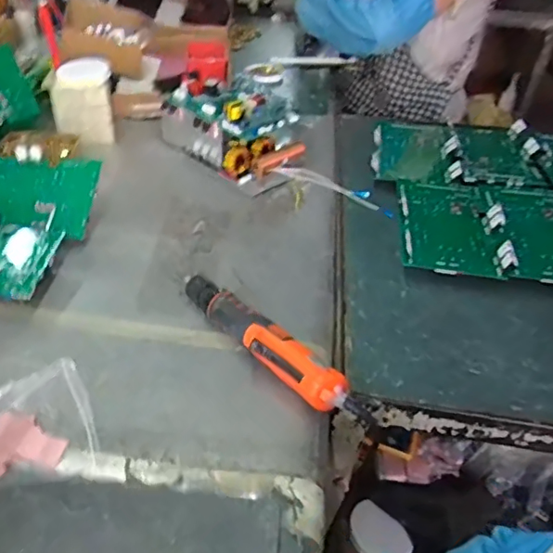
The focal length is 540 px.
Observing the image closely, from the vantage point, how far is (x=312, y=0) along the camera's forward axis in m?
1.420

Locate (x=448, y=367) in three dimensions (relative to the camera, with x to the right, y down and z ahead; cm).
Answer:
(19.0, 10.3, 64.0)

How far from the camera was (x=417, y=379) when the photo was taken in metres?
0.617

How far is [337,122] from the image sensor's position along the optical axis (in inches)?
51.85

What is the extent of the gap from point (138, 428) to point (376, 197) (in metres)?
0.605

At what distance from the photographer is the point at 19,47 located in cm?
131.5

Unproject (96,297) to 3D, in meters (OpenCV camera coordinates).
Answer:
(-0.234, 0.027, 0.672)

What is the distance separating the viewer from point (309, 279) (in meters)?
0.748

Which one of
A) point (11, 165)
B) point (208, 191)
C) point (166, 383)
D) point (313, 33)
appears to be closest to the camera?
point (166, 383)

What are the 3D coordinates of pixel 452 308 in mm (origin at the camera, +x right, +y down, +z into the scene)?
(221, 41, 726)

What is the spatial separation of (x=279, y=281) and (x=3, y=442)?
0.397 metres

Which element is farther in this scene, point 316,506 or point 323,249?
point 323,249

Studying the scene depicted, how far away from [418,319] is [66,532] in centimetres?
47.1

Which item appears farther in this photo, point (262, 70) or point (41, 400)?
point (262, 70)

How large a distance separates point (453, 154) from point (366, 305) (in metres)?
0.503

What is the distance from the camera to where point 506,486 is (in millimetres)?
922

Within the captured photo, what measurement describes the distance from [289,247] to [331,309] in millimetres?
138

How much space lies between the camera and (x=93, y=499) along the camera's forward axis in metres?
0.454

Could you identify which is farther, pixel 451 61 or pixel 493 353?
pixel 451 61

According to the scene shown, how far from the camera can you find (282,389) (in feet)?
1.874

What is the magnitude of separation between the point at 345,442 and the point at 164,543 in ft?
0.850

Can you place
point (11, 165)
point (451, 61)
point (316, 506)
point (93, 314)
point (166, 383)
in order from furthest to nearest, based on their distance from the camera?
point (451, 61), point (11, 165), point (93, 314), point (166, 383), point (316, 506)

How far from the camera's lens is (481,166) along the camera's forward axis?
3.463ft
